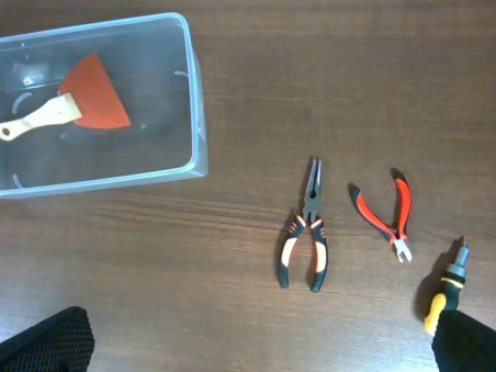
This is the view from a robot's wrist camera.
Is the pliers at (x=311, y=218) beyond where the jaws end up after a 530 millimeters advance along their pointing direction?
no
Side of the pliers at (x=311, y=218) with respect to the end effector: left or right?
right
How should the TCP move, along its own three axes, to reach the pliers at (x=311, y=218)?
59 millimeters to the right; 143 millimeters down; 328 millimeters forward
